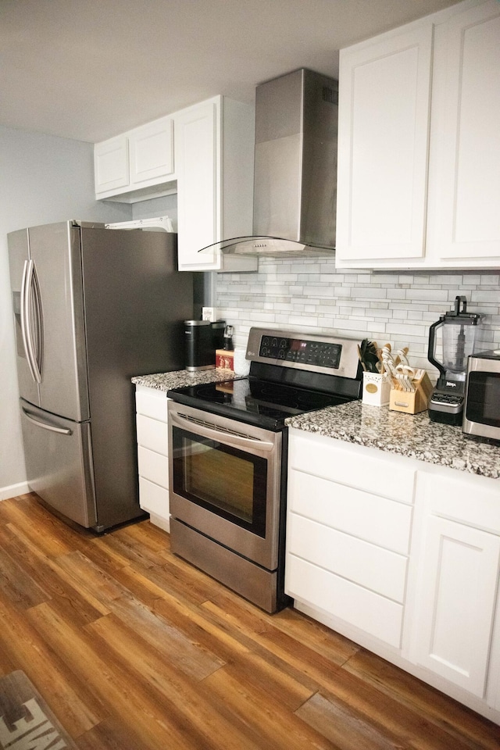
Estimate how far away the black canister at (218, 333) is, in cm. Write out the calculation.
Opposite edges: (218, 320), (220, 349)
Physical size ≈ 18.1 cm
Size in pixels = sqrt((220 - 218)^2 + (349 - 320)^2) = 29 px
Focal length ≈ 520 px
Distance = focal length * physical size / size in pixels = 520 * 18.1 / 29 = 324.6 cm
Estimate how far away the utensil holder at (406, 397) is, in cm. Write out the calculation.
Opposite edges: (414, 369), (414, 414)
Physical size ≈ 18.7 cm
Size in pixels = 414 - 369 = 45 px
Distance = focal length * physical size / size in pixels = 520 * 18.7 / 45 = 216.1 cm
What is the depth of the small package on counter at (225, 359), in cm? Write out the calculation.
Opposite edges: (224, 349), (224, 371)
Physical size ≈ 13.1 cm
Size in pixels = 371 - 349 = 22 px
Distance = focal length * physical size / size in pixels = 520 * 13.1 / 22 = 309.6 cm
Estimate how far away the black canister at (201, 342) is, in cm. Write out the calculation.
Opposite edges: (198, 320), (200, 370)
Physical size ≈ 30.6 cm
Size in pixels = sqrt((200 - 198)^2 + (370 - 320)^2) = 50 px
Distance = focal length * physical size / size in pixels = 520 * 30.6 / 50 = 318.2 cm
